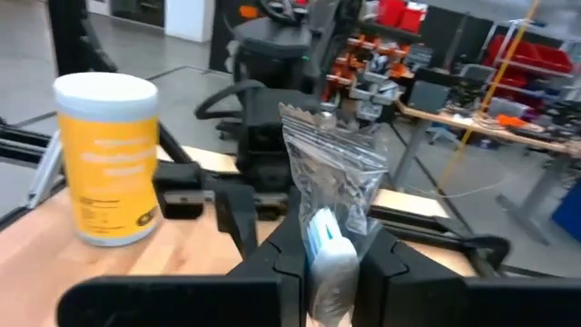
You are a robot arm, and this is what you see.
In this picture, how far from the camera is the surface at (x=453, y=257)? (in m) about 0.534 metres
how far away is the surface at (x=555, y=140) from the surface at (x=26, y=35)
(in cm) about 604.4 centimetres
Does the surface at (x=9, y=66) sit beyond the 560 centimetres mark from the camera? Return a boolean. false
